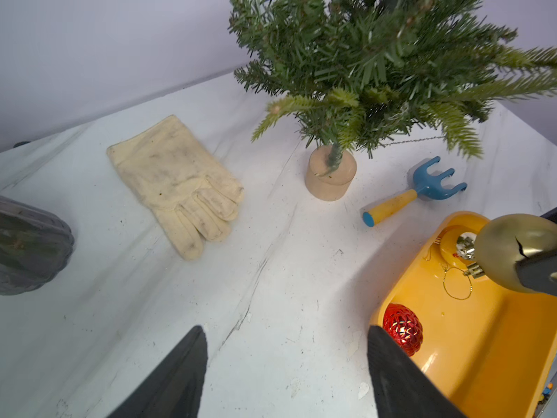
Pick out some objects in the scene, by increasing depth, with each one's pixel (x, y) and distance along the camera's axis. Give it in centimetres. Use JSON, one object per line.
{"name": "red ornament", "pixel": [400, 322], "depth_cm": 27.9}
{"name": "white glove", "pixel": [188, 192], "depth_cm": 38.1}

